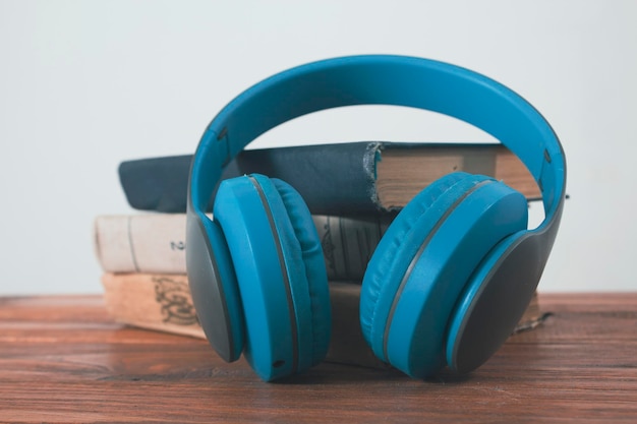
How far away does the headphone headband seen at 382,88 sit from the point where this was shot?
53.8 centimeters
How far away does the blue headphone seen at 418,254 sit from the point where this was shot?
43.6 centimeters
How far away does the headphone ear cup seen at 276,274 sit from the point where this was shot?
44.6 centimeters
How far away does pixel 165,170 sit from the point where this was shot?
60.6 centimeters
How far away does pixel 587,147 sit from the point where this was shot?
70.2 centimeters
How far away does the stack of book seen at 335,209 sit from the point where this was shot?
52.5 centimeters
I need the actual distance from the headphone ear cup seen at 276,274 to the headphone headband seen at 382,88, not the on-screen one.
13.7 centimeters
